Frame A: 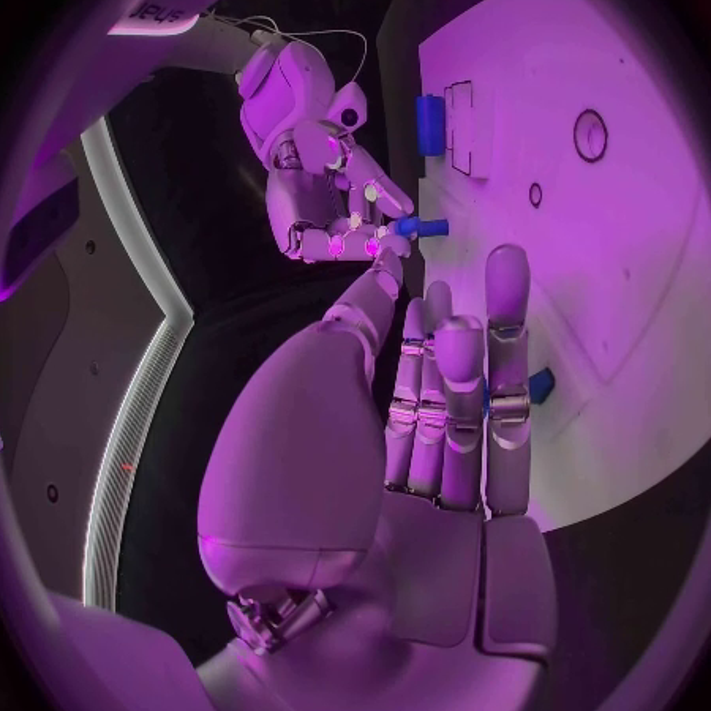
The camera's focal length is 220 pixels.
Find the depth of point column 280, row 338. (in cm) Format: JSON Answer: {"estimate_cm": 114.2}
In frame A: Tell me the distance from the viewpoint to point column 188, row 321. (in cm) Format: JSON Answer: {"estimate_cm": 163.0}
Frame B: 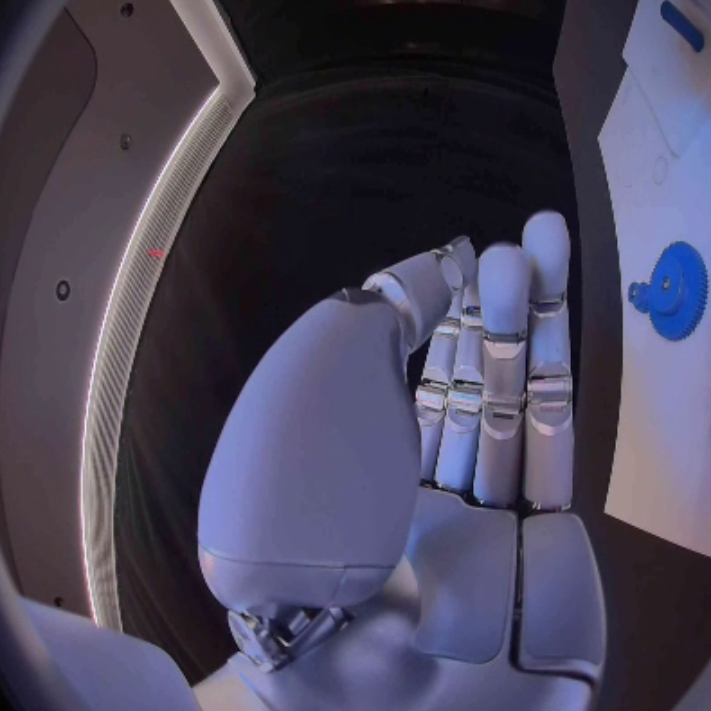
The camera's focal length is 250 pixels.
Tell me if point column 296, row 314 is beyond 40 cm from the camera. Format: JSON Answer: {"estimate": true}
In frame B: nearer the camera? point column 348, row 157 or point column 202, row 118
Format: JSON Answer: {"estimate": "point column 348, row 157"}
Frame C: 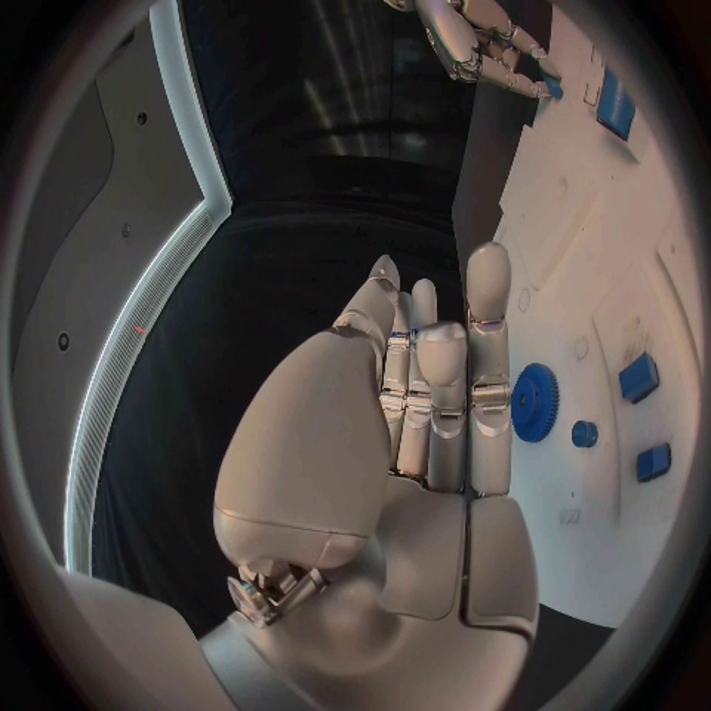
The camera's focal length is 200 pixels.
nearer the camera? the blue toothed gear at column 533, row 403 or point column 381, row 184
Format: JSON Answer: {"estimate": "blue toothed gear at column 533, row 403"}
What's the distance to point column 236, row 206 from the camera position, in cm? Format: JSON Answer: {"estimate_cm": 151.0}
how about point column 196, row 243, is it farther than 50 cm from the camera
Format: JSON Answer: {"estimate": true}
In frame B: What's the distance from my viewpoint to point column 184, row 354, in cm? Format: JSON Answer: {"estimate_cm": 96.3}
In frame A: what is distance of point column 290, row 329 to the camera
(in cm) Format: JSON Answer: {"estimate_cm": 115.7}
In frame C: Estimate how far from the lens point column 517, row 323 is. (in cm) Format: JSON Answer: {"estimate_cm": 19.2}
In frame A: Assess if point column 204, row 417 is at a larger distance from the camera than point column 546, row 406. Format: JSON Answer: {"estimate": true}
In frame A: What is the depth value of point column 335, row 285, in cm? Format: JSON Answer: {"estimate_cm": 126.7}
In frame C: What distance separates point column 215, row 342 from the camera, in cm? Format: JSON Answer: {"estimate_cm": 85.0}
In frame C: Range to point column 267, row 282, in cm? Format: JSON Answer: {"estimate_cm": 95.9}
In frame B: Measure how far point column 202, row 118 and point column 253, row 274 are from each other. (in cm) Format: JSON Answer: {"estimate_cm": 119.6}
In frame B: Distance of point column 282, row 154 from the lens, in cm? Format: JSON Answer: {"estimate_cm": 100.2}
